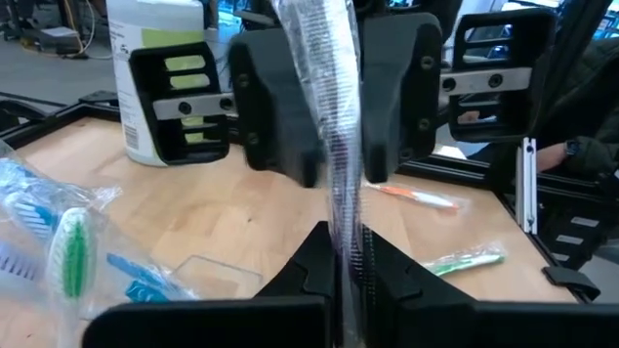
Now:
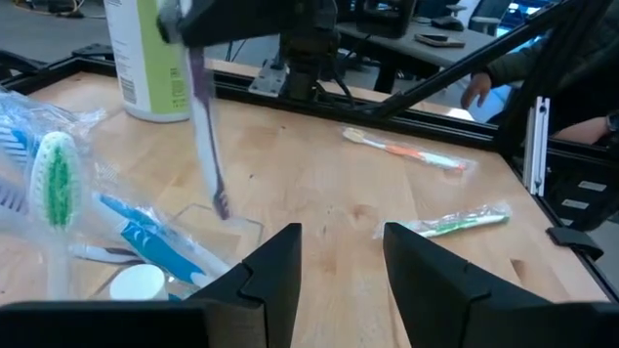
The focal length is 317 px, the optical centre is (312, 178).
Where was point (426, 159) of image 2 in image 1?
[420, 199]
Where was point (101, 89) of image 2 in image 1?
[104, 134]
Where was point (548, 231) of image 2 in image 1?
[543, 270]
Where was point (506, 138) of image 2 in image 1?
[497, 176]
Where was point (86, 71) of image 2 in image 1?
[91, 117]
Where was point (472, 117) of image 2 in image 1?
[463, 155]
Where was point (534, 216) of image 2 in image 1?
[529, 255]
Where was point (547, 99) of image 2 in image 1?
[533, 139]
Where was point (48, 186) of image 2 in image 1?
[66, 261]
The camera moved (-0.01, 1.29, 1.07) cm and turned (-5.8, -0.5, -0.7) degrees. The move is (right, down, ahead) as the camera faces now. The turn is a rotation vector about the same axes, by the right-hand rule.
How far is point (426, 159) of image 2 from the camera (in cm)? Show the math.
In image 1: (420, 199)
Lens distortion: small
With the camera's turn undone = (420, 199) rotated by (5.8, 0.5, 0.7) degrees = (423, 168)
Parallax in y = 168 - 159 = 9 px, too small to triangulate
Estimated depth: about 46.9 cm
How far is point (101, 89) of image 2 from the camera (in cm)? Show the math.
In image 1: (104, 134)
Lens distortion: small
With the camera's turn undone = (104, 134) rotated by (5.8, 0.5, 0.7) degrees = (105, 98)
Parallax in y = 98 - 89 = 9 px, too small to triangulate
Estimated depth: about 47.8 cm
